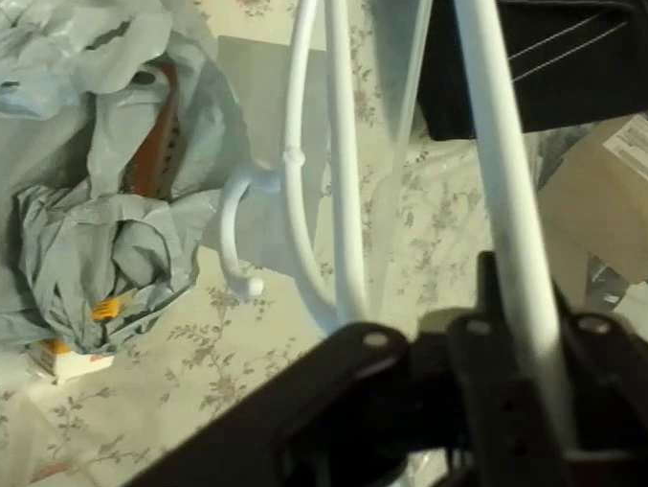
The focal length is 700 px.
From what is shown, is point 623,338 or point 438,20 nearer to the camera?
point 623,338

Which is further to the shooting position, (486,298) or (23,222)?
(23,222)

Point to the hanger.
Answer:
[497,119]

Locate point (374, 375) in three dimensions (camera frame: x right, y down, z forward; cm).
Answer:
(0.8, 2.1, 11.2)

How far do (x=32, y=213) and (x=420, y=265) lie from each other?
0.628 meters

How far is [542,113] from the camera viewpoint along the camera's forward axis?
79.6 centimetres

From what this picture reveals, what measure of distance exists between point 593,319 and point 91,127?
35.3cm

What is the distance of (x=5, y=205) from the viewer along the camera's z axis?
1.323 feet

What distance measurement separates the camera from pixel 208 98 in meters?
0.412

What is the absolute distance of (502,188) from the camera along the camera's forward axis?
13.8 centimetres

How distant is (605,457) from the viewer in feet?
0.310

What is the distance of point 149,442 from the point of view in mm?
691

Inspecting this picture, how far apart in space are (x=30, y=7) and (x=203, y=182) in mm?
220

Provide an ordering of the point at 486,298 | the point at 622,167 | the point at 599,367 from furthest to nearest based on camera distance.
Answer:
the point at 622,167 > the point at 486,298 > the point at 599,367

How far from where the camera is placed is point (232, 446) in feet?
0.320

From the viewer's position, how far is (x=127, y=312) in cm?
49.5

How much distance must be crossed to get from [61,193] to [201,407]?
0.370m

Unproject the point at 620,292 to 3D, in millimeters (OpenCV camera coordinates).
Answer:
(504, 84, 1162)
